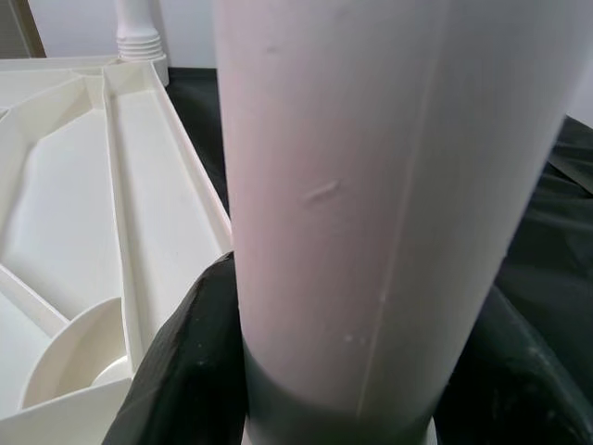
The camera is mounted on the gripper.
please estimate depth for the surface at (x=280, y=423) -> 6.2 centimetres
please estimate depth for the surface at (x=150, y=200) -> 24.3 centimetres
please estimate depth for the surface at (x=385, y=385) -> 5.4 centimetres
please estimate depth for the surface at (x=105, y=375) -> 14.5 centimetres
